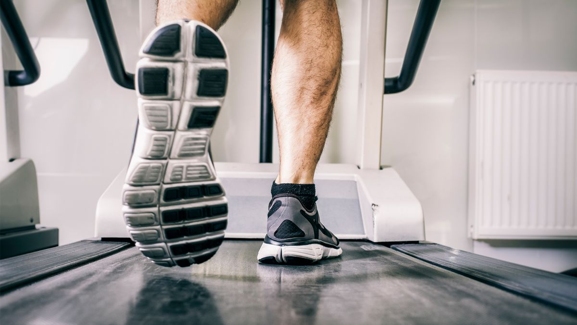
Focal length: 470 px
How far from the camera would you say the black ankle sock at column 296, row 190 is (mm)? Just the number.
693
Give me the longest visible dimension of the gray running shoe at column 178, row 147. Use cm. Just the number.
28.7
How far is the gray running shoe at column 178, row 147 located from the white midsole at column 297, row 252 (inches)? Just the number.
8.8
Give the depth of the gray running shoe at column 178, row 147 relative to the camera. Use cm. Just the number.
55.1
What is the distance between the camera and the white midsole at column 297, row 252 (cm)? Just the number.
64.8
